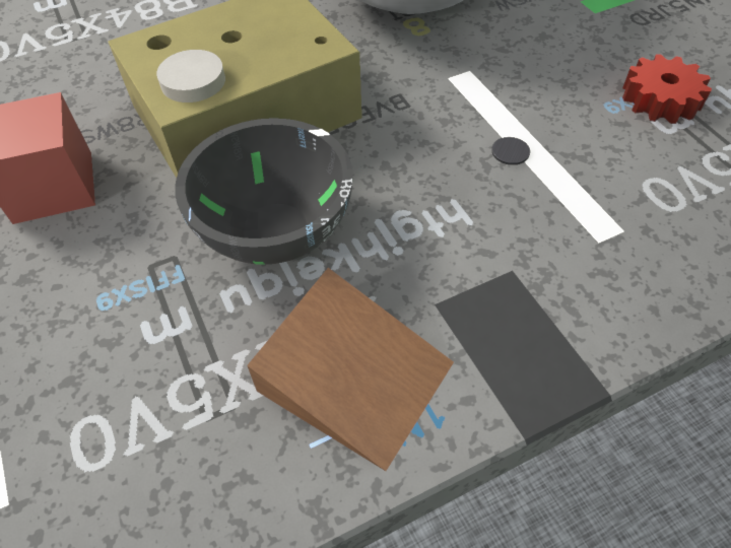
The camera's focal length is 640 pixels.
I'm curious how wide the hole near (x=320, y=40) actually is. 0.7 cm
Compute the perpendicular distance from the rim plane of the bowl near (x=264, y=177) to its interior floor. 3.6 cm
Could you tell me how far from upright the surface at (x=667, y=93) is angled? 88°
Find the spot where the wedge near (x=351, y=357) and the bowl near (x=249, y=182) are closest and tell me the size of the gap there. 1.3 cm
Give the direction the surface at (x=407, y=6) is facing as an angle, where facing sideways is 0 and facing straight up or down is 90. 43°
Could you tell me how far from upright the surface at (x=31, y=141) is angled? 90°
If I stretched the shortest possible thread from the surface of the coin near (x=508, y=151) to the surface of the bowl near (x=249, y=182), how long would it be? 9.3 cm
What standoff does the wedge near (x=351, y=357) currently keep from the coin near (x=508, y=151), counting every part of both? 12.5 cm
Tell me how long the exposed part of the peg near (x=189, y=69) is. 0.8 cm
